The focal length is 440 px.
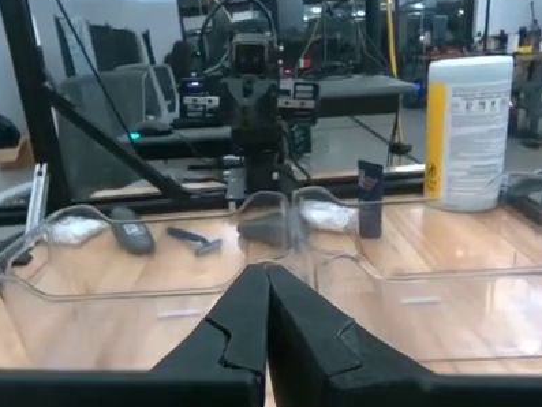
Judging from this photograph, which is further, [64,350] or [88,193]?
[88,193]

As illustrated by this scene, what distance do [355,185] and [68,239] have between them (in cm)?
48.7

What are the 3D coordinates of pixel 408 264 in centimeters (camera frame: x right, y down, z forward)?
(16.1, 7.2, 53.7)

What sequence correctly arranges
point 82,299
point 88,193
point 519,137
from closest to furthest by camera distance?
point 82,299
point 88,193
point 519,137

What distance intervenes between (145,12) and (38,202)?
4.555 m

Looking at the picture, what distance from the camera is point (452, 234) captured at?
2.000 ft

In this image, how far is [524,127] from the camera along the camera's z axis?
465.2cm

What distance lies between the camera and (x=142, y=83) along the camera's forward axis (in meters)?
1.580

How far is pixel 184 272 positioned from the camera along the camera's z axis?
547mm

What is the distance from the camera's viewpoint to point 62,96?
70.1cm

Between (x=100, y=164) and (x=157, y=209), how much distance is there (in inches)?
8.26

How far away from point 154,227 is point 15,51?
362 millimetres

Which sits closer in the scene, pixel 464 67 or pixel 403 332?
pixel 403 332

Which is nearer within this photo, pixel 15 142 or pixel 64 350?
pixel 64 350

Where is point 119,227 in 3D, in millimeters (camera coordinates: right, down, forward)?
(-223, 35, 633)

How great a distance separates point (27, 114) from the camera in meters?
0.703

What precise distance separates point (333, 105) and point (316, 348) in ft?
3.445

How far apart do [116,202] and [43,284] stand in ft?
0.915

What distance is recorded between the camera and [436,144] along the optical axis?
2.222ft

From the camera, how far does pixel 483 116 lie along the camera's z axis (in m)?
0.632

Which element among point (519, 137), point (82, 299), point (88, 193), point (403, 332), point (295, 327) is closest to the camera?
point (295, 327)

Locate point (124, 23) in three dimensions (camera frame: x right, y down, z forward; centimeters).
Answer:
(-156.9, -192.5, 462.2)

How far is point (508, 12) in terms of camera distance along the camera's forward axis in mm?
4698
